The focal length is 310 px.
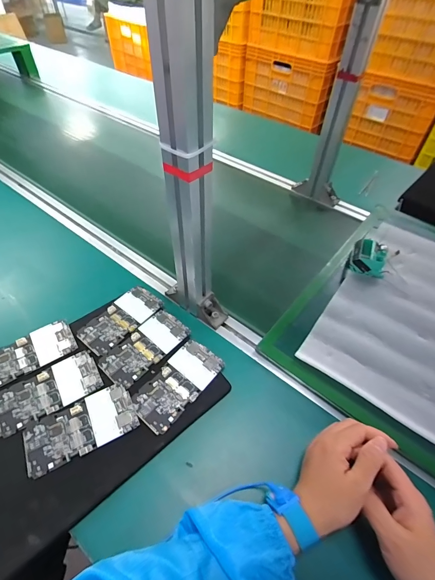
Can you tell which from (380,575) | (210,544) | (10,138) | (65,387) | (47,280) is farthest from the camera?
(10,138)

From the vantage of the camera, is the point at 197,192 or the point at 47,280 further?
the point at 47,280

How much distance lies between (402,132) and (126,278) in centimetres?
145.6

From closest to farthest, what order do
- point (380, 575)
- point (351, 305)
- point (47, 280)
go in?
point (380, 575)
point (351, 305)
point (47, 280)

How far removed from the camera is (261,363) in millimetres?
467

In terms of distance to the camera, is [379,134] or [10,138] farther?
[379,134]

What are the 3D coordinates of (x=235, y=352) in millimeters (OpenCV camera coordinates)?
(28, 97, 478)

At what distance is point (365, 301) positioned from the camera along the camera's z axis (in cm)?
52.8

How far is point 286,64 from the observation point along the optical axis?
4.976 feet

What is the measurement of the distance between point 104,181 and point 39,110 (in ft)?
2.04

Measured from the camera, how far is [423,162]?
4.730 feet

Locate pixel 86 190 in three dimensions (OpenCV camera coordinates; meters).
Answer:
(-0.552, -0.420, 1.295)

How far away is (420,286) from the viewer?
569mm

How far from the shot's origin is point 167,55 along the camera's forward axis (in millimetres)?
246

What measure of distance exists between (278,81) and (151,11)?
1661mm

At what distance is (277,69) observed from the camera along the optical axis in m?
1.56

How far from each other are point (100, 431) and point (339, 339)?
0.36 m

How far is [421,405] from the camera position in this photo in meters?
0.41

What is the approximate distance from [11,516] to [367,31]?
83.0 centimetres

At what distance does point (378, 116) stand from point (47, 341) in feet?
5.31

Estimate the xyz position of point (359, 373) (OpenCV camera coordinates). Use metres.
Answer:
(0.203, 0.119, 0.439)

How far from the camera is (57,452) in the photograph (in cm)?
37.0

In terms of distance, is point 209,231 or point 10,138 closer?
point 209,231
